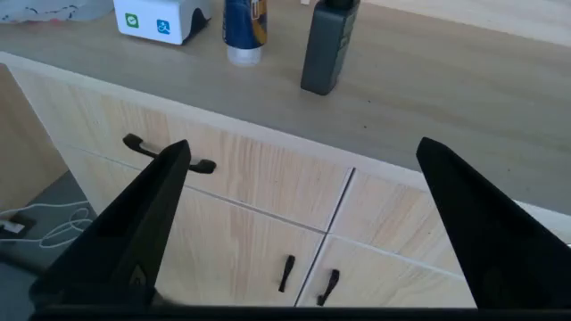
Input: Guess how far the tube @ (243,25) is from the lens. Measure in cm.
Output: 33.6cm
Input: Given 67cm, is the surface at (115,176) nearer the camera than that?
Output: yep
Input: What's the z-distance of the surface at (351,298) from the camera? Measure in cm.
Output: 55.3cm
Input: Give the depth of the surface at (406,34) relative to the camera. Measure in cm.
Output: 52.1cm
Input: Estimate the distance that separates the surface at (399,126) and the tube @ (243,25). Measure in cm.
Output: 21.6cm
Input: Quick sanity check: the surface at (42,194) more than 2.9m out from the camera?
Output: nope
